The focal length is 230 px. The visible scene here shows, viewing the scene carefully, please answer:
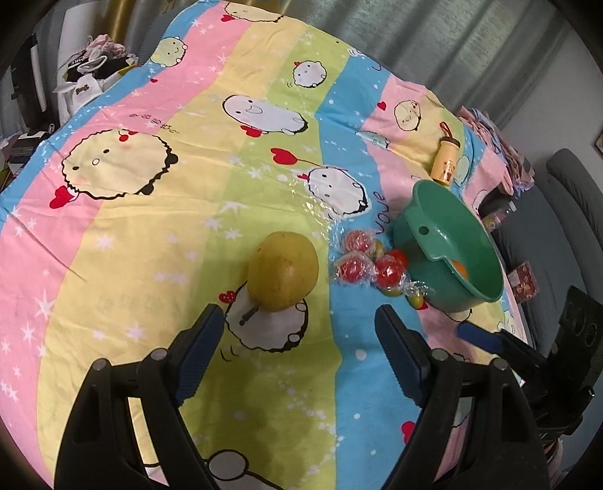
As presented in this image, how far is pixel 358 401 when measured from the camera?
0.157 metres

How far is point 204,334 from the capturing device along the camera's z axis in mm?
87

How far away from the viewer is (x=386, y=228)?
0.317 metres

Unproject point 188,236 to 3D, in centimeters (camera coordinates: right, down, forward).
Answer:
(-10.1, -0.8, 18.8)

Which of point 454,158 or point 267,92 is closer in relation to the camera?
point 267,92

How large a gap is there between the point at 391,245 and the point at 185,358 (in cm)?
28.5

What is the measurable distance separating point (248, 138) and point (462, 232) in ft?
1.284

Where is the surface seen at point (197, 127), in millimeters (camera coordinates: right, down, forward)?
(-151, -171, 276)

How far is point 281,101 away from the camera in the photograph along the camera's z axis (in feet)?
1.473

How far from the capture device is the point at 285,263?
0.533ft

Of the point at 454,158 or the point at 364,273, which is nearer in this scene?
the point at 364,273

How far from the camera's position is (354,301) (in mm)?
223

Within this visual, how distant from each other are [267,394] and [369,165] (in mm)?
403

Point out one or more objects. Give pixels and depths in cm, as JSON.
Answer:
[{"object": "small yellow bottle", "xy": [447, 162], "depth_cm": 51.8}, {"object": "big yellow-green pear", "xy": [283, 277], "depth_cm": 16.0}, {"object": "colourful cloth", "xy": [113, 234], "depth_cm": 15.4}]

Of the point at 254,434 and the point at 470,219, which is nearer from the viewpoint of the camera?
the point at 254,434

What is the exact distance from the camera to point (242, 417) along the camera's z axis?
0.122 metres

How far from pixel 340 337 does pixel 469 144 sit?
78.4 centimetres

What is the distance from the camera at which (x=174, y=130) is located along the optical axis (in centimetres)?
25.4
